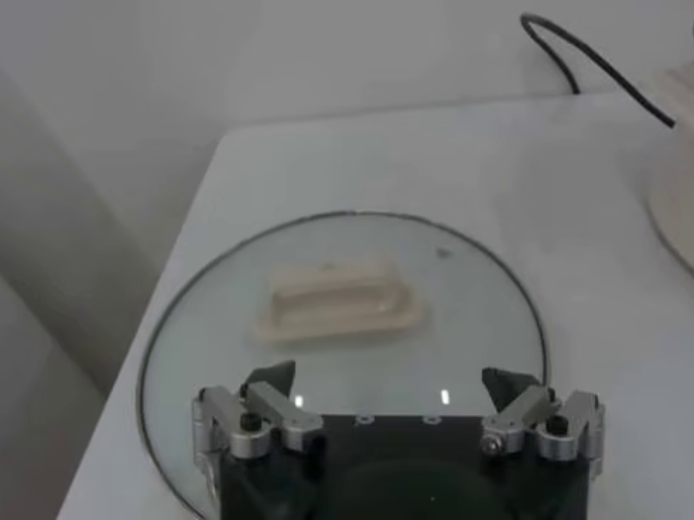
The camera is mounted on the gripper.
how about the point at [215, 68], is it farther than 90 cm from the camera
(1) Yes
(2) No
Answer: 2
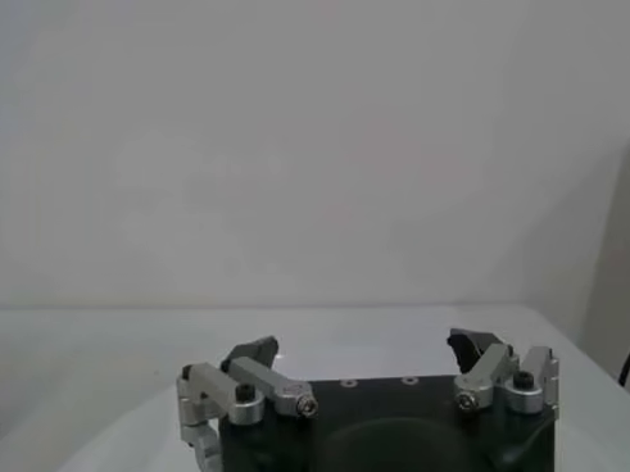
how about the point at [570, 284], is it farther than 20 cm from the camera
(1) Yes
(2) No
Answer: 1
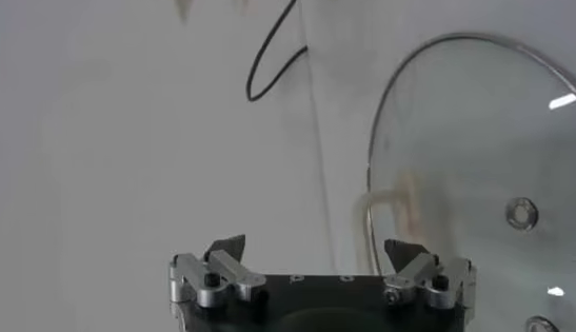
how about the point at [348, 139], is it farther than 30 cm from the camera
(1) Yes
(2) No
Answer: 1
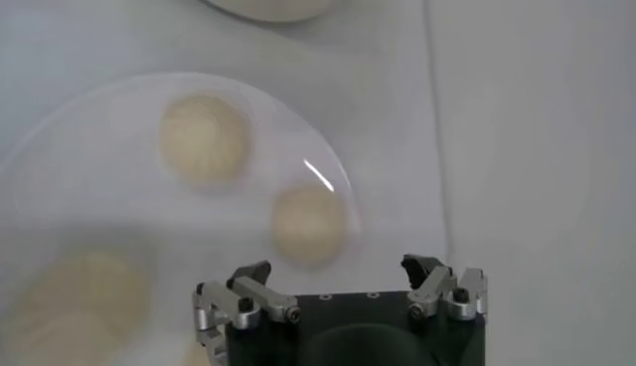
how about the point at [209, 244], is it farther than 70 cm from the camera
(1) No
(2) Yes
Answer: 1
